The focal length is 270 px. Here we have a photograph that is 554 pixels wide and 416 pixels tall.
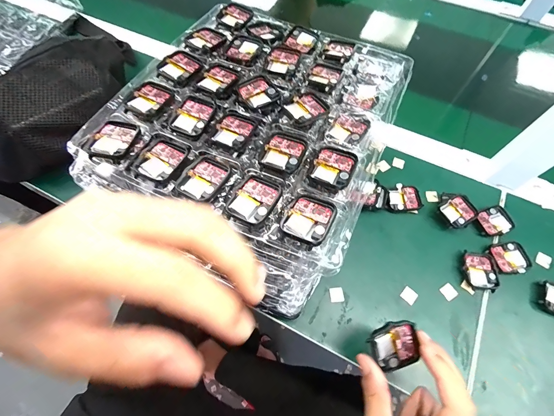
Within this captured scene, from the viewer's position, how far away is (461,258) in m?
0.335

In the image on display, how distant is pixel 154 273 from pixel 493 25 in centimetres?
82.5

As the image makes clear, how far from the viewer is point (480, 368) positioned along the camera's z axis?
292 mm

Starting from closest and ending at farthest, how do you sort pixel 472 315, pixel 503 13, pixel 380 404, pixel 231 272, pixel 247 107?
pixel 231 272
pixel 380 404
pixel 247 107
pixel 472 315
pixel 503 13

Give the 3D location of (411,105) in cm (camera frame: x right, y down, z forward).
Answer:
(24.1, -18.3, 49.0)

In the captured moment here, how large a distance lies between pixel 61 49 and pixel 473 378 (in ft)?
2.124

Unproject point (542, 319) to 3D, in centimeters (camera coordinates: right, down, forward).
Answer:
(30.6, 12.8, 31.4)

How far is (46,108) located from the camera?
1.149 ft

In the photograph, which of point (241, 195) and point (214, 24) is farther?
point (214, 24)

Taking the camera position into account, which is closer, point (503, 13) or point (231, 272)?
point (231, 272)

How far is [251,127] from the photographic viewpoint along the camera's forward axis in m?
0.265

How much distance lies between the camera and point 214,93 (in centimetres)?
28.2

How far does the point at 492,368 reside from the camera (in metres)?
0.292

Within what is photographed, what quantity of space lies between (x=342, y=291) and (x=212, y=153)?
0.217 meters

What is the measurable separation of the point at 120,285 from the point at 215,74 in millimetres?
262

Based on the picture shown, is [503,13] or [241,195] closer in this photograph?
[241,195]

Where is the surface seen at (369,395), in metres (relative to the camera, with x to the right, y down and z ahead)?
(0.078, 0.158, 0.230)

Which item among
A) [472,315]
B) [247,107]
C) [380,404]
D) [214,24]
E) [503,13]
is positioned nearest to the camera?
[380,404]

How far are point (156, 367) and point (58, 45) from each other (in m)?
0.466

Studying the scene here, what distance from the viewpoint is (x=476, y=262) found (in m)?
0.332

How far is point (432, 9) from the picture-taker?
59.7 centimetres

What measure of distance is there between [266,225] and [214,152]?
8.7cm

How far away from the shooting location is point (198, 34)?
328mm
